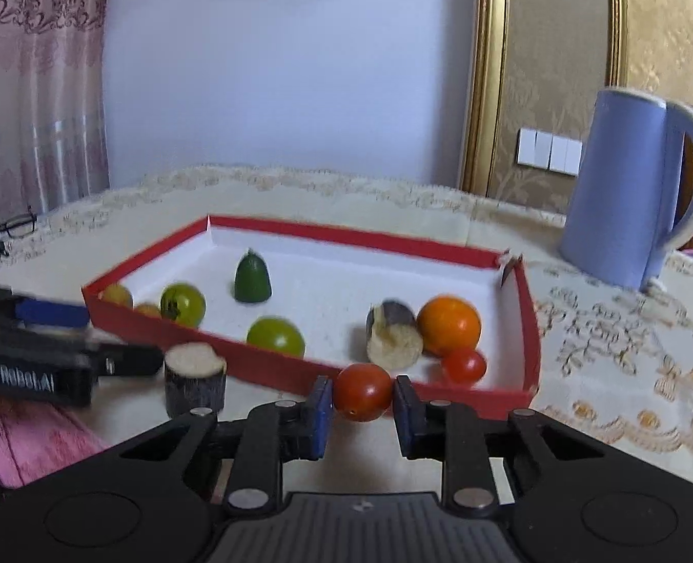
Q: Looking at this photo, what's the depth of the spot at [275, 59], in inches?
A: 36.9 in.
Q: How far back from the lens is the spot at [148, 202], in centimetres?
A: 57.0 cm.
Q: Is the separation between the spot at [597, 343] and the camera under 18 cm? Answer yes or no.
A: No.
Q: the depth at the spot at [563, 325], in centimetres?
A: 28.6 cm.
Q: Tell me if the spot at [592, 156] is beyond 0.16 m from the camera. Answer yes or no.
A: Yes.
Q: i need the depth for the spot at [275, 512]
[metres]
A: 0.054 m.
